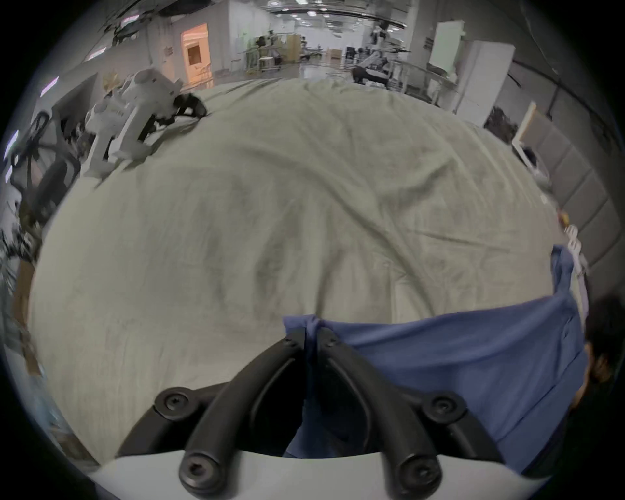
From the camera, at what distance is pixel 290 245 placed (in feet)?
0.445

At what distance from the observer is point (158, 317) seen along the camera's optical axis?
10.2 centimetres

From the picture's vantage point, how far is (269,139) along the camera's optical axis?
21.4 centimetres

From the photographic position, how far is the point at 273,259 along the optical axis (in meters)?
0.129

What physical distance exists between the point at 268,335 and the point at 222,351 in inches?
1.28

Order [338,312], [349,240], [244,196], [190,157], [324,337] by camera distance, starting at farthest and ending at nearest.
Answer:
[190,157] → [244,196] → [349,240] → [338,312] → [324,337]

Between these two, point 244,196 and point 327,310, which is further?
point 244,196

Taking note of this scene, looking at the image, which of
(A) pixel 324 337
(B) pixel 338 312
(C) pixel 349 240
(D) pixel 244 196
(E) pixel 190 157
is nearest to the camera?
(A) pixel 324 337

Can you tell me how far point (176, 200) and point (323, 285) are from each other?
6.88 inches

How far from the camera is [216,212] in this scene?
0.150 m

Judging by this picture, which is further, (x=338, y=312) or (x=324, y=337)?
(x=338, y=312)

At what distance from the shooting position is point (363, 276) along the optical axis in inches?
4.92

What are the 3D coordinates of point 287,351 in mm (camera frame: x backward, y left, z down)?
(-79, 12, 48)

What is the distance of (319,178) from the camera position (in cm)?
17.4

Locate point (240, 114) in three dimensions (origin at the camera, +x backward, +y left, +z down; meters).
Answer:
(-0.274, 0.139, -0.262)

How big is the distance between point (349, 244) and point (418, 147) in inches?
9.36

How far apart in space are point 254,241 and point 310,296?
0.195ft

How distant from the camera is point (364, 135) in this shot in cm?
23.5

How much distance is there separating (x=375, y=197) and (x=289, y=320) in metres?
0.133

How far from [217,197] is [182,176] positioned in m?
0.082

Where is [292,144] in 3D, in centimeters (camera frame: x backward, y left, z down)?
(-20.7, 2.5, -13.4)

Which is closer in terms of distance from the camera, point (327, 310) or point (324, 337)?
point (324, 337)

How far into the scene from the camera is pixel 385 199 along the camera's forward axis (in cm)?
16.5
